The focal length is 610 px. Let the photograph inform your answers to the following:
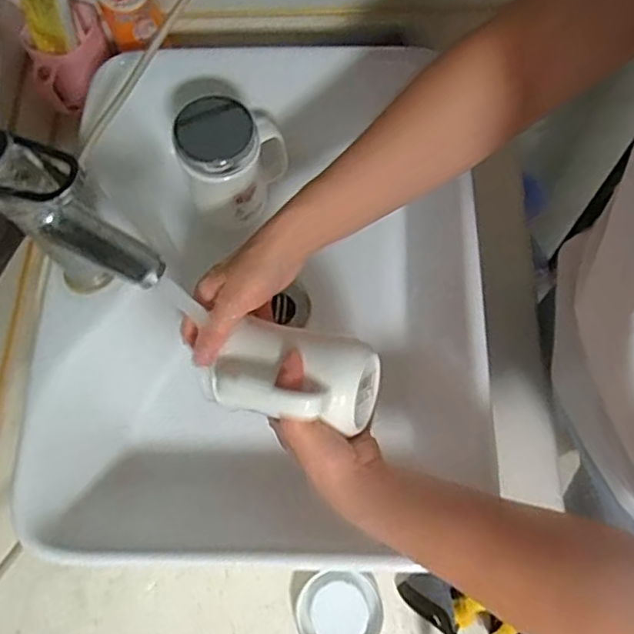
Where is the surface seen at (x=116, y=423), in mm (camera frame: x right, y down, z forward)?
(-180, 95, 557)

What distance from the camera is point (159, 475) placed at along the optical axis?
0.568 metres

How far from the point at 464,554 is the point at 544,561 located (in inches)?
1.90

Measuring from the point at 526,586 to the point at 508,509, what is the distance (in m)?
0.062

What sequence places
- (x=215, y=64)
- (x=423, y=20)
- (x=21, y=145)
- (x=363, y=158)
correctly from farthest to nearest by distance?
1. (x=423, y=20)
2. (x=215, y=64)
3. (x=363, y=158)
4. (x=21, y=145)

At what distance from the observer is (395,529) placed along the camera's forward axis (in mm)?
402

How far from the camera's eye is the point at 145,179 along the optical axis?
2.200 ft

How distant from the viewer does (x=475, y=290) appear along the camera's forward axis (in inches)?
20.15

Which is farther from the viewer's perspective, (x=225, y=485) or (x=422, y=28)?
(x=422, y=28)

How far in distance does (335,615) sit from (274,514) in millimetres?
101

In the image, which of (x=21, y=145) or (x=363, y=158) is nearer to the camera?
(x=21, y=145)

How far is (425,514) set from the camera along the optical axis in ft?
1.316

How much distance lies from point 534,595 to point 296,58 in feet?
1.712

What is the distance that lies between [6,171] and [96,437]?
253mm

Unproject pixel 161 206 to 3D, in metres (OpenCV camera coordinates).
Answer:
(-0.175, -0.125, 0.694)

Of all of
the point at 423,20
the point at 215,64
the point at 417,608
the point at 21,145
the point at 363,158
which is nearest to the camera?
the point at 21,145

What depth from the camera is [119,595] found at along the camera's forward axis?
566mm

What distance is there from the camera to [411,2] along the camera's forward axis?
27.34 inches

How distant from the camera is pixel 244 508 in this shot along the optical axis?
0.576m

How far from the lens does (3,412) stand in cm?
62.5

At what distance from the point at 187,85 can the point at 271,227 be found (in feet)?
0.801

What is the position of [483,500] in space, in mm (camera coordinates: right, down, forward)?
(110, 121, 407)

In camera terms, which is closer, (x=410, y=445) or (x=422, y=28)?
(x=410, y=445)
